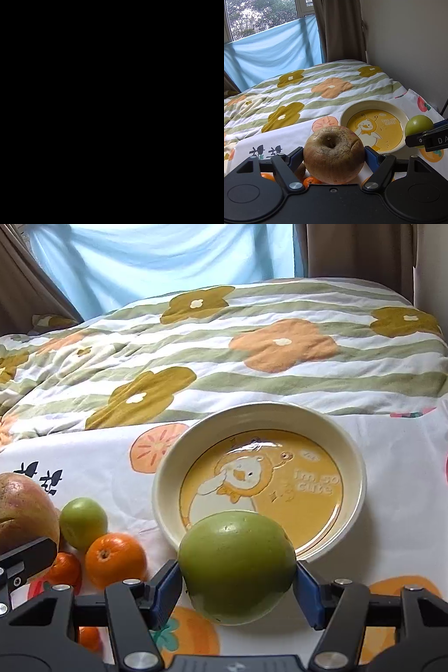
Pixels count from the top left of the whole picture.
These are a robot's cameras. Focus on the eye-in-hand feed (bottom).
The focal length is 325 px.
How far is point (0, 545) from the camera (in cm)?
14.1
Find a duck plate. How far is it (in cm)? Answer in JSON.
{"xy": [354, 457], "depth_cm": 29.0}
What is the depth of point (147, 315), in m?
1.101
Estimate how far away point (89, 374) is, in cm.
94.3
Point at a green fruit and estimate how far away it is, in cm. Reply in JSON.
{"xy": [236, 572], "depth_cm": 12.0}
